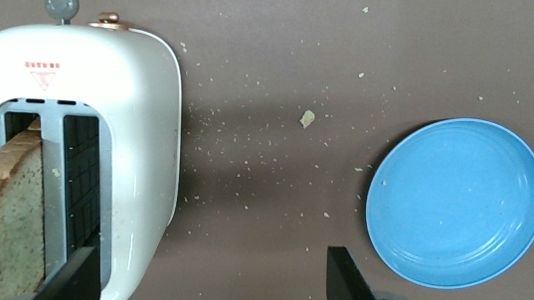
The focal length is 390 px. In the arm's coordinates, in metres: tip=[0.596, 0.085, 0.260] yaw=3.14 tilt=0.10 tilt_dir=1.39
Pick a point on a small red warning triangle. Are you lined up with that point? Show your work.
Small red warning triangle: pixel (43, 75)
Going straight down, the gripper lands at: (234, 121)
Gap right in the image ~ -0.121 m
Gap up in the image ~ 0.069 m
Image right, in the arm's axes = (cos(yaw), sin(yaw)) = (cos(3.14), sin(3.14)) = (-1.000, 0.002)
Image up, in the arm's axes = (-sin(yaw), cos(yaw)) = (-0.002, -1.000)
Move = gap right * image right + gap up * image up = -0.121 * (-1.000, 0.002) + 0.069 * (-0.002, -1.000) = (0.121, -0.069) m
Goal = tip + move = (0.596, 0.085) + (0.121, -0.069) = (0.717, 0.016) m
Distance to move = sqrt(0.121**2 + (-0.069)**2) = 0.139 m
Lined up (within 0.02 m)? 0.139 >= 0.02, so no
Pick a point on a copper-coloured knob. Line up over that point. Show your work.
Copper-coloured knob: pixel (108, 18)
Going straight down, the gripper lands at: (234, 121)
Gap right in the image ~ -0.112 m
Gap up in the image ~ 0.112 m
Image right, in the arm's axes = (cos(yaw), sin(yaw)) = (cos(3.14), sin(3.14)) = (-1.000, 0.002)
Image up, in the arm's axes = (-sin(yaw), cos(yaw)) = (-0.002, -1.000)
Move = gap right * image right + gap up * image up = -0.112 * (-1.000, 0.002) + 0.112 * (-0.002, -1.000) = (0.112, -0.112) m
Goal = tip + move = (0.596, 0.085) + (0.112, -0.112) = (0.708, -0.027) m
Distance to move = sqrt(0.112**2 + (-0.112)**2) = 0.158 m
Lined up before moving (within 0.02 m)? 0.158 >= 0.02, so no
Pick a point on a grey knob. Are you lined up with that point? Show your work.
Grey knob: pixel (62, 2)
Going straight down, the gripper lands at: (234, 121)
Gap right in the image ~ -0.113 m
Gap up in the image ~ 0.119 m
Image right, in the arm's axes = (cos(yaw), sin(yaw)) = (cos(3.14), sin(3.14)) = (-1.000, 0.002)
Image up, in the arm's axes = (-sin(yaw), cos(yaw)) = (-0.002, -1.000)
Move = gap right * image right + gap up * image up = -0.113 * (-1.000, 0.002) + 0.119 * (-0.002, -1.000) = (0.113, -0.119) m
Goal = tip + move = (0.596, 0.085) + (0.113, -0.119) = (0.709, -0.034) m
Distance to move = sqrt(0.113**2 + (-0.119)**2) = 0.164 m
Lined up (within 0.02 m)? 0.164 >= 0.02, so no
